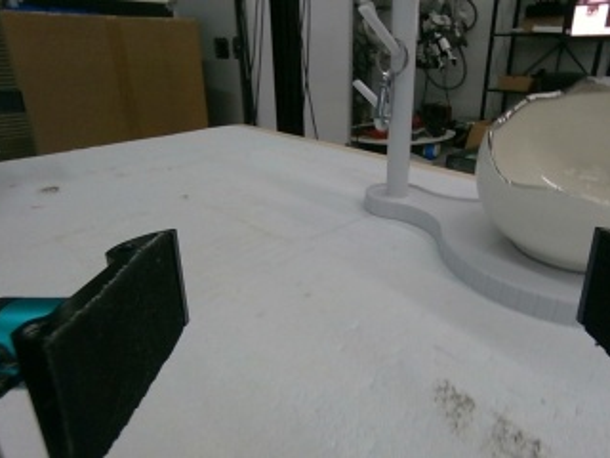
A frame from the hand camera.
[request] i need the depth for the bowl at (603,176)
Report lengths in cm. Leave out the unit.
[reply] 26.1
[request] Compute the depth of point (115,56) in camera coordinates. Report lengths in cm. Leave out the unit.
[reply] 201.6
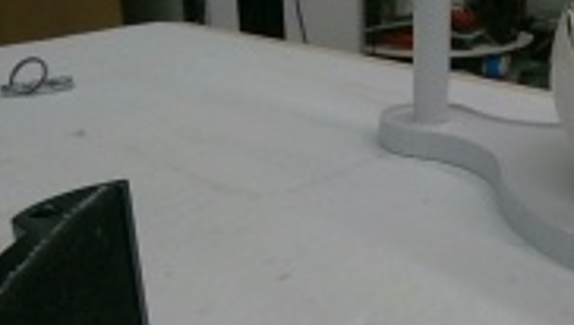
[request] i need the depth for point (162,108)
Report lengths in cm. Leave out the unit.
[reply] 47.9
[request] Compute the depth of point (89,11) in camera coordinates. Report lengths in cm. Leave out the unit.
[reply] 240.0
